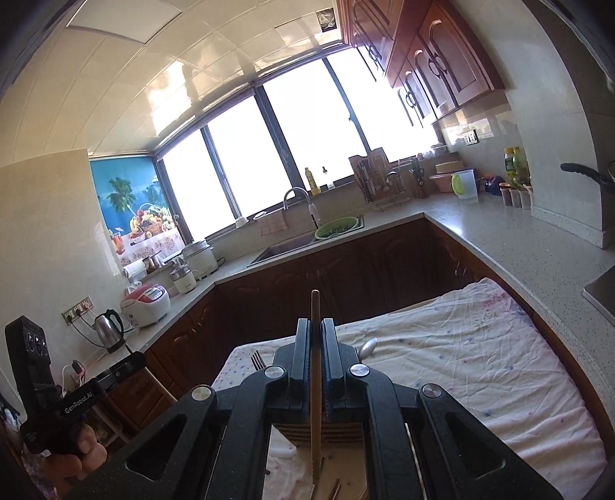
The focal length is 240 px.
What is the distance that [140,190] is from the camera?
1788 millimetres

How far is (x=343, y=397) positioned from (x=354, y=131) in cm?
203.4

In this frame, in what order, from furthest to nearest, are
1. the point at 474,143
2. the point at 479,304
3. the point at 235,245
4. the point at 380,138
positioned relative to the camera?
the point at 235,245, the point at 380,138, the point at 474,143, the point at 479,304

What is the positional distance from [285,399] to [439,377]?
38.3cm

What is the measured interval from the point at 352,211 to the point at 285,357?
1742mm

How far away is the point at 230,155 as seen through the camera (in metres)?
1.983

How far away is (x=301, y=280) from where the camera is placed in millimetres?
1441

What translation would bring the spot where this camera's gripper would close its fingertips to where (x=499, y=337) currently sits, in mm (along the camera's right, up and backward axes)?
(359, -103, -204)

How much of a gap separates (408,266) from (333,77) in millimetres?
1667

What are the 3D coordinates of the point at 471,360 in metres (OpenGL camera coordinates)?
(0.284, -0.173, -0.329)

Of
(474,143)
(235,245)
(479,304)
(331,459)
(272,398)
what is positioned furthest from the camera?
(235,245)

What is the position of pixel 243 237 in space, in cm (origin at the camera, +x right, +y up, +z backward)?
(-61.2, 23.7, -203.1)

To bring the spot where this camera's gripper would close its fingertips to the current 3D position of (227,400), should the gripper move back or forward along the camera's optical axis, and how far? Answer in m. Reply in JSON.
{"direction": "back", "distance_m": 0.066}

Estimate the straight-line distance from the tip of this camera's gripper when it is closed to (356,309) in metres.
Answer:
1.363

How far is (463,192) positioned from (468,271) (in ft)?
1.556

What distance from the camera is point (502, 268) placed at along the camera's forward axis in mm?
431

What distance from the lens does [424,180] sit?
4.738 feet

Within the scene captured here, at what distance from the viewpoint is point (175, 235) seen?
7.100 feet

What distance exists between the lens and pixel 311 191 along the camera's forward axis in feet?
5.934

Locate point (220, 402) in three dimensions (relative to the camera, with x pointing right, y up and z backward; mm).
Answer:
(-30, -44, -63)

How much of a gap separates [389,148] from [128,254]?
7.696ft

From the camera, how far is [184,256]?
181.2cm

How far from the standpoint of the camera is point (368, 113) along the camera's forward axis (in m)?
1.641

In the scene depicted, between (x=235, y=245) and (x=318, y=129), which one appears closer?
(x=318, y=129)

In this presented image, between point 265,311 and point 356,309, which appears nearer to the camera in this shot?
point 356,309

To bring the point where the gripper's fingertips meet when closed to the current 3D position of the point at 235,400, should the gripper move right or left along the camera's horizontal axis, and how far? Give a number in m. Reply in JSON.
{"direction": "left", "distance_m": 0.024}
